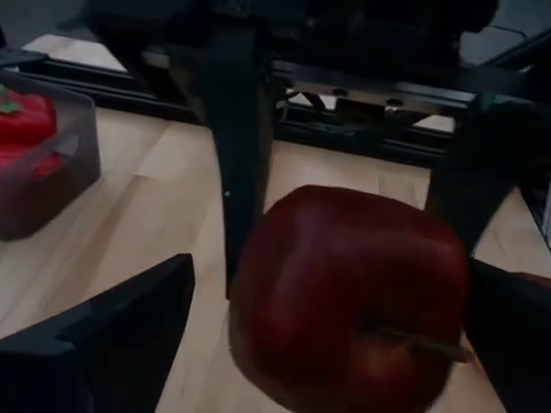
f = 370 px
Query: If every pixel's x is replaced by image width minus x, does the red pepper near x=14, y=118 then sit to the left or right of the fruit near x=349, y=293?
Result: right
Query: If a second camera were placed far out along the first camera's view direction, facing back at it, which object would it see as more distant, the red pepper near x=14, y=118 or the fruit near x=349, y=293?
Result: the fruit
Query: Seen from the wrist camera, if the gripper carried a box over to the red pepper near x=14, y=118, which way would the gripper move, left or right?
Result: left
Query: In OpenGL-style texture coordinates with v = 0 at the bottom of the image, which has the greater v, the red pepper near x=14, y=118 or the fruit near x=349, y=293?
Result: the red pepper
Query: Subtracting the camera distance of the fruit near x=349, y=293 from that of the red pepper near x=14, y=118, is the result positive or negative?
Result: positive
